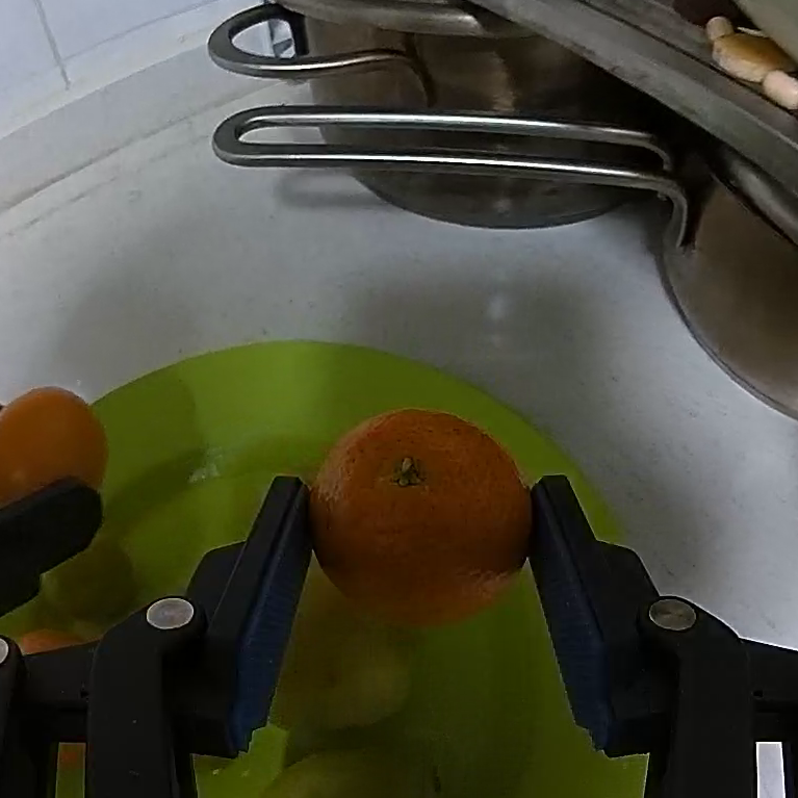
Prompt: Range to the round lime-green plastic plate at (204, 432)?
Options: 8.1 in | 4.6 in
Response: 8.1 in

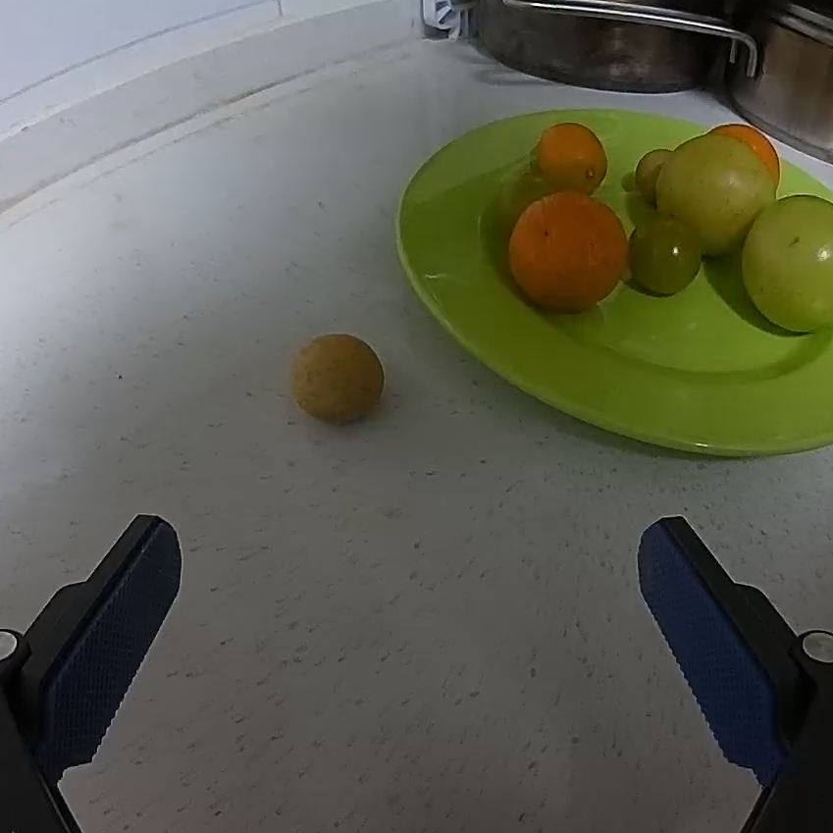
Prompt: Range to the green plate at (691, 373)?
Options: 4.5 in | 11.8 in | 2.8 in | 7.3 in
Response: 7.3 in

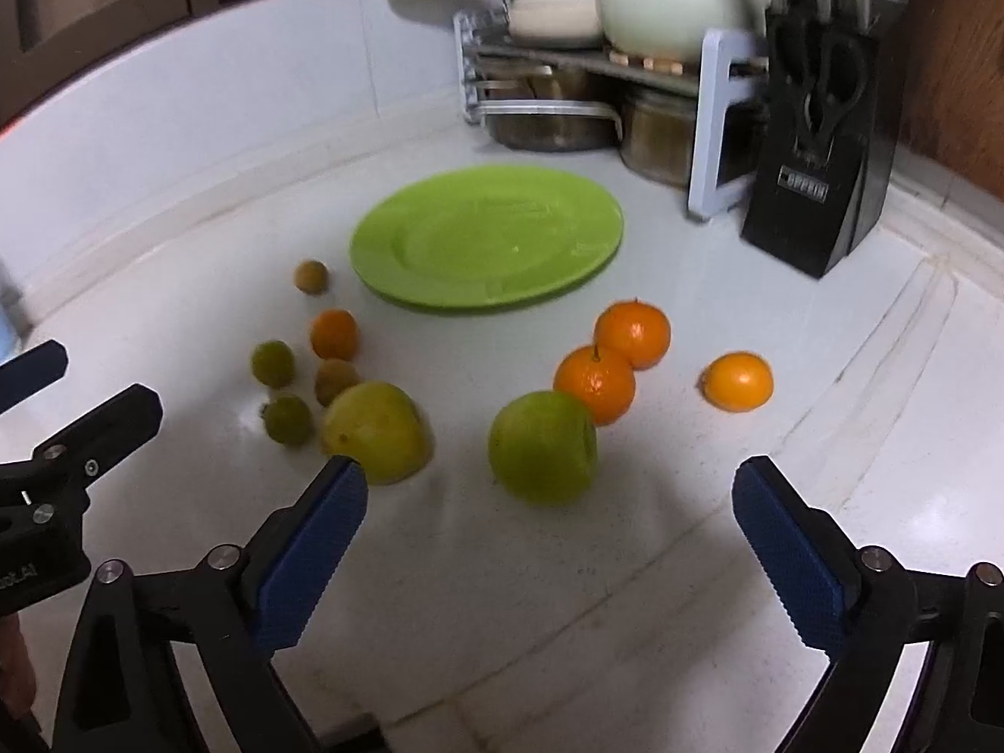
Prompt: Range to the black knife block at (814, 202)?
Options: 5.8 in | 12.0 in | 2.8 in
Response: 12.0 in

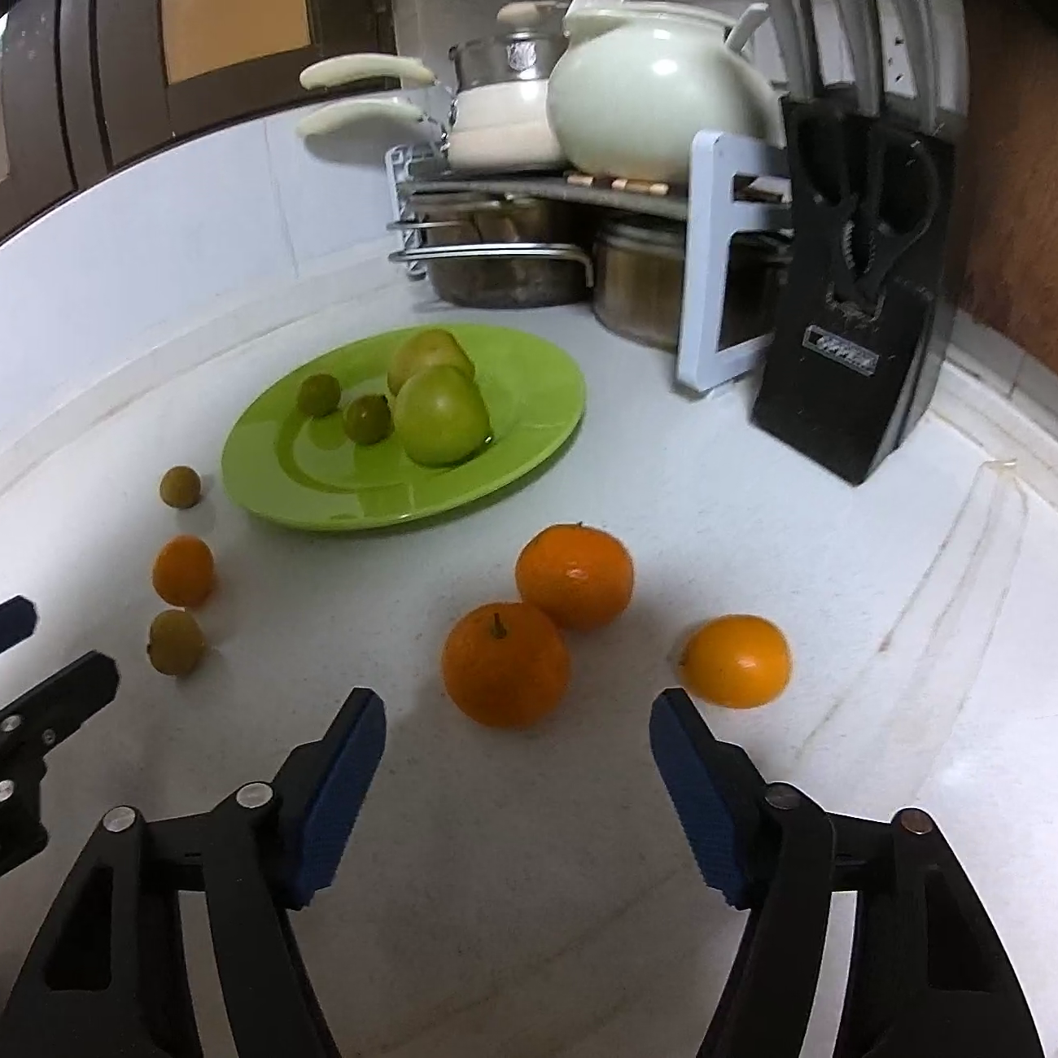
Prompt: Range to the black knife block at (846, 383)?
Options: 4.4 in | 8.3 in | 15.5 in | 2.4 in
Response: 8.3 in

